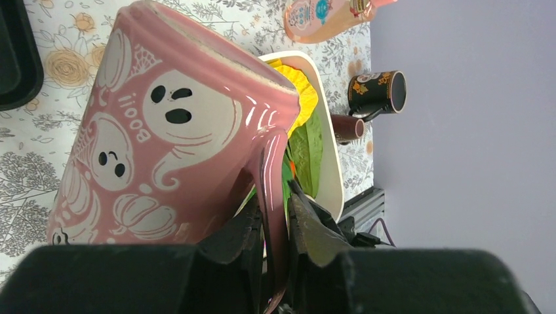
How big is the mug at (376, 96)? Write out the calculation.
Real span ≈ 14.1 cm
Edges: (348, 99), (405, 93)
Span in pixels = √((405 − 348)² + (99 − 93)²) = 57 px
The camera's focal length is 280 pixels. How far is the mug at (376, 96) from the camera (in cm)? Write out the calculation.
Distance from the camera = focal length × real span ÷ span in pixels = 280 × 14.1 ÷ 57 = 69.3 cm
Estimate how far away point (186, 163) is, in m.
0.10
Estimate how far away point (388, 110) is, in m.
0.68
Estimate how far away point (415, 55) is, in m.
0.78
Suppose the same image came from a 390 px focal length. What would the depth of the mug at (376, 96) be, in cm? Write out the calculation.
Distance from the camera = focal length × real span ÷ span in pixels = 390 × 14.1 ÷ 57 = 96.5 cm
